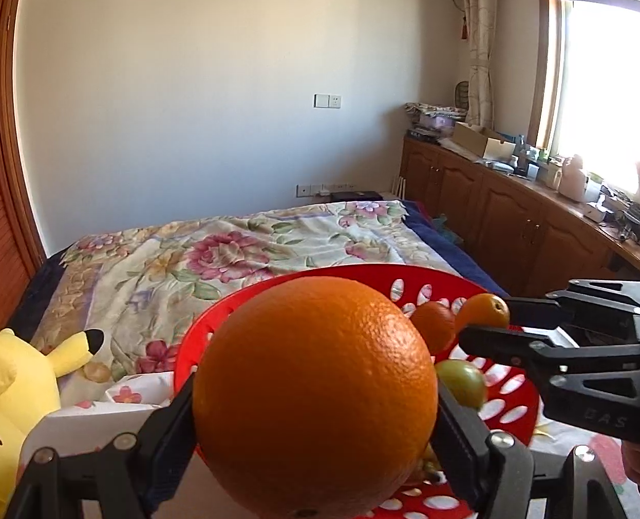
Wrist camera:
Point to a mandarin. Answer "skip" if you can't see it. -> 483,311
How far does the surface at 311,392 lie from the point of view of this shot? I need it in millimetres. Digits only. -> 65
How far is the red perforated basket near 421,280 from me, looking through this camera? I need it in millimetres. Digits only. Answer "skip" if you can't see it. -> 281
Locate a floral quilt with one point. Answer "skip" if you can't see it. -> 226,244
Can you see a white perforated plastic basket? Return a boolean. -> False
